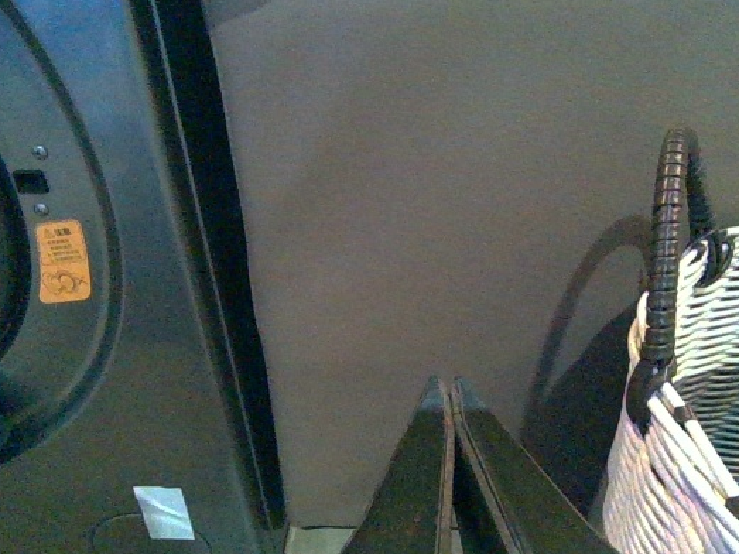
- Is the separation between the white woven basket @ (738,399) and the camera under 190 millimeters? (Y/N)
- N.
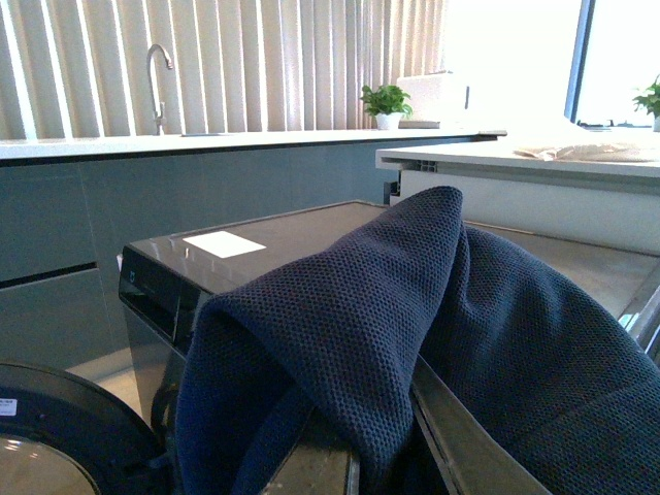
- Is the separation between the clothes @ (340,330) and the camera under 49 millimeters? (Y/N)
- N.
